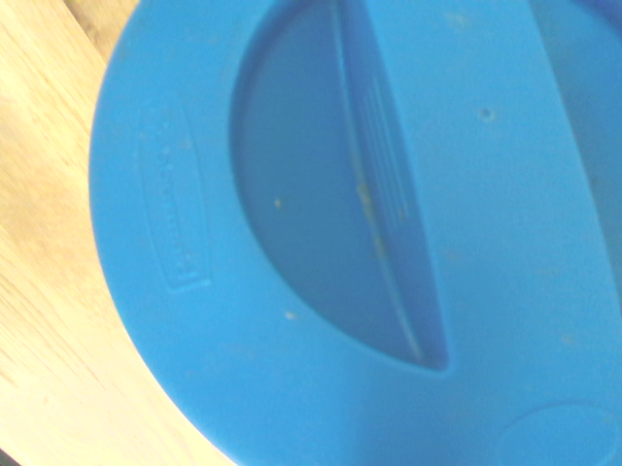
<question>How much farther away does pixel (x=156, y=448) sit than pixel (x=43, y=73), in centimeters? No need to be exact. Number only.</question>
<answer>11</answer>
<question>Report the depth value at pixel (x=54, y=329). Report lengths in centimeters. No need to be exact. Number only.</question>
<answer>38</answer>
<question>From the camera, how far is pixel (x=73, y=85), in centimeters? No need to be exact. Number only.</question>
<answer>33</answer>
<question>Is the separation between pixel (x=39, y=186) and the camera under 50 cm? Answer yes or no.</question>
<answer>Yes</answer>
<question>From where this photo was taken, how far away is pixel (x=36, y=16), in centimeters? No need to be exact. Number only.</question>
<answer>31</answer>
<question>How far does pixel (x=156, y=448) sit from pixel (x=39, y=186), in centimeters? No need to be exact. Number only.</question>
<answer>21</answer>
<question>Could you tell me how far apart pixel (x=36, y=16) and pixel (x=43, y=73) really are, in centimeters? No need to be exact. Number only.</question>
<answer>3</answer>
